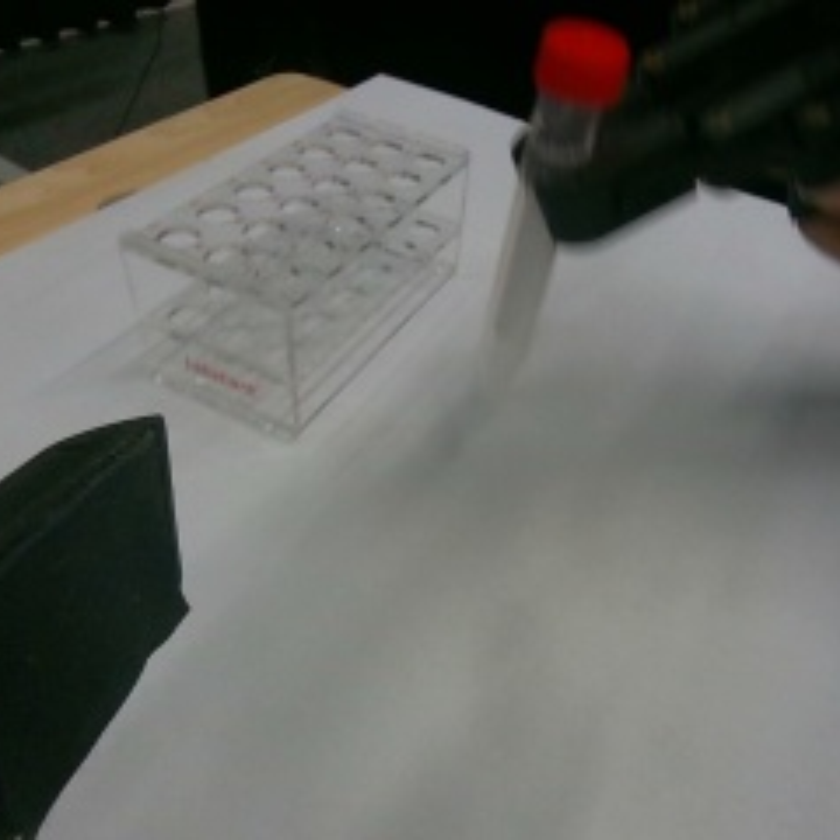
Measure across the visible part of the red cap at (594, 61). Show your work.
True size: about 2.2 cm
Edge pixels: (537, 61), (628, 61)
Apparent size = 628 - 537 = 91 px
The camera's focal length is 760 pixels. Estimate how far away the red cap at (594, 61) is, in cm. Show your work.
Distance = focal length * true size / apparent size = 760 * 2.2 / 91 = 18.4 cm
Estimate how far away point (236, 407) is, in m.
0.332
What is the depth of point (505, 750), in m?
0.240
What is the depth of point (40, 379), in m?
0.337
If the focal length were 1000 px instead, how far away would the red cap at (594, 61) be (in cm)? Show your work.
Distance = focal length * true size / apparent size = 1000 * 2.2 / 91 = 24.2 cm
